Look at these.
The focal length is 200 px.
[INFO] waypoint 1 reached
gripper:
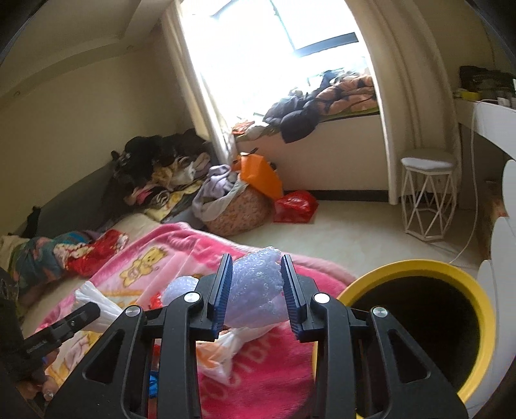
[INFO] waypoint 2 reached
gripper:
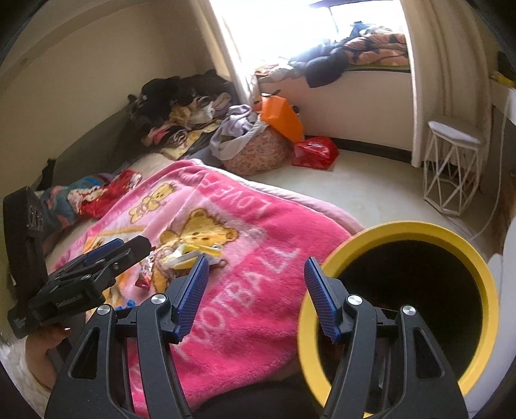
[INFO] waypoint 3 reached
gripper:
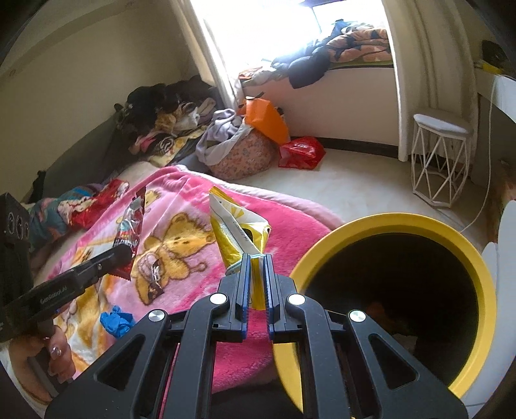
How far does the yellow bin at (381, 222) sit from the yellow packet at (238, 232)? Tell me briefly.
Around 0.6 ft, point to point.

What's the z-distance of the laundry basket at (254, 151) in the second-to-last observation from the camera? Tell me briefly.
Its depth is about 4.7 ft.

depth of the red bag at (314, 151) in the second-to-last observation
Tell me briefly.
Estimated at 4.5 ft.

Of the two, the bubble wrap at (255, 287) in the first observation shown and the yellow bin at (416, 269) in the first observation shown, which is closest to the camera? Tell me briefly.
The nearer one is the bubble wrap.

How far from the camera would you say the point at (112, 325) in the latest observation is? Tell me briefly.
Around 0.6 ft.

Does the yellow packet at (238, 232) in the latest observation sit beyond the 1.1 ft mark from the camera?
no

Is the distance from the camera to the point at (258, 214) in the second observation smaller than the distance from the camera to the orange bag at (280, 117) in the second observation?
yes

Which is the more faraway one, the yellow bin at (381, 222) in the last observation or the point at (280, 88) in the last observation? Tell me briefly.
The point at (280, 88) in the last observation is the more distant one.

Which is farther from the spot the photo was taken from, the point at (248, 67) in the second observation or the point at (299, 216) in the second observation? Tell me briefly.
The point at (248, 67) in the second observation lies farther out.

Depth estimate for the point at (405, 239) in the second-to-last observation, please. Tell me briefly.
It's about 0.7 ft away.

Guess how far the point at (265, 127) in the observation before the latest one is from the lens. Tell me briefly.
Roughly 4.5 ft.

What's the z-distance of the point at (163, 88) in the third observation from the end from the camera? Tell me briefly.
The depth is 7.1 ft.

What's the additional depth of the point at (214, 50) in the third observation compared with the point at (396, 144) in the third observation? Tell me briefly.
0.8 ft behind.

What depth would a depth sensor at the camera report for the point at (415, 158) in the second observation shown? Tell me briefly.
Its depth is about 2.6 ft.

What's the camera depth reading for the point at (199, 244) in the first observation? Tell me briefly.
1.8 ft from the camera.

